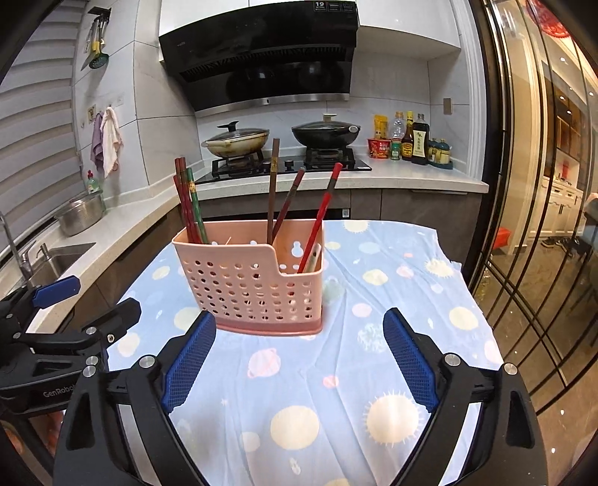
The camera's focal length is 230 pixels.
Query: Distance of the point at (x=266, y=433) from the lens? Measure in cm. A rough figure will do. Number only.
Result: 19
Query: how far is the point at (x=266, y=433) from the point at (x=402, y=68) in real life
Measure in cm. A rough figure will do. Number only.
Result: 163
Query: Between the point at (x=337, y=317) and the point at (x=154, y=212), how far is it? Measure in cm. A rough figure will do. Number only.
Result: 69
